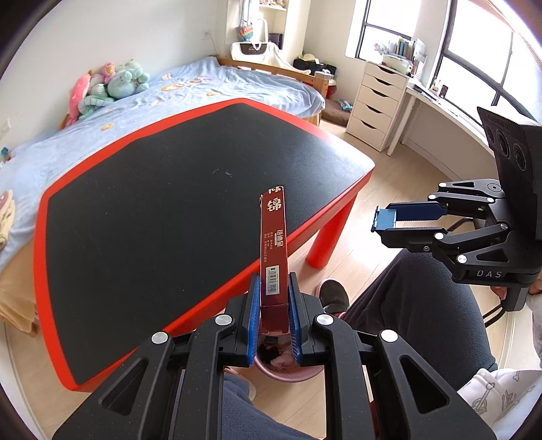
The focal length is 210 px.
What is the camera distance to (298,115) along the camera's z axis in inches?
33.73

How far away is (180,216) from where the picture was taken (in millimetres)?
286

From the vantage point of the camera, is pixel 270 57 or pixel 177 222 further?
pixel 270 57

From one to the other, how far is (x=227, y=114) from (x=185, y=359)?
58.8 centimetres

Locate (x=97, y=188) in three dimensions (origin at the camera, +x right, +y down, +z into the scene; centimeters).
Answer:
(-35.8, -8.4, 30.6)

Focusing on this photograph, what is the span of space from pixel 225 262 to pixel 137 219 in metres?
0.162

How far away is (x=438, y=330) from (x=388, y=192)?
3.667ft

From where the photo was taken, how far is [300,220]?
0.988 feet

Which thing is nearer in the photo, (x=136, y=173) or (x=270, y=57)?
(x=136, y=173)

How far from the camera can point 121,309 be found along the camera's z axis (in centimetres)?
19.1

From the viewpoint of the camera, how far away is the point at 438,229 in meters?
0.117

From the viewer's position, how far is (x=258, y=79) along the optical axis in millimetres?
1002

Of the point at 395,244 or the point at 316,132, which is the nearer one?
the point at 395,244

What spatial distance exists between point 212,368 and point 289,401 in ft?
2.157

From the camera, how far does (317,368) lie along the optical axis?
402 millimetres

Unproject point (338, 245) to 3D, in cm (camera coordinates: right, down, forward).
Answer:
(27.8, 6.9, 85.8)

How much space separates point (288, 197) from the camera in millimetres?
327

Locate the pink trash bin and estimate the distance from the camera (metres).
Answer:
(288, 367), 0.528 metres
